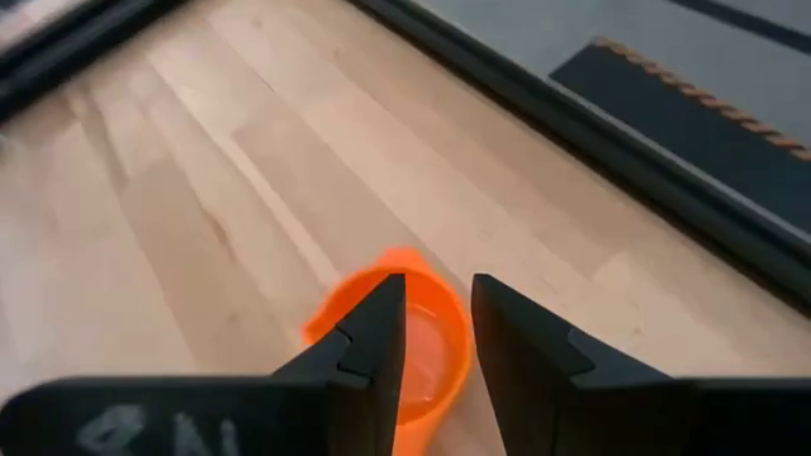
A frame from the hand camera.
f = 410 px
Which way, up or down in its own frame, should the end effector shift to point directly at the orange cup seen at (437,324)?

Down.

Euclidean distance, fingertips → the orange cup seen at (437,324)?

About 6.9 cm.

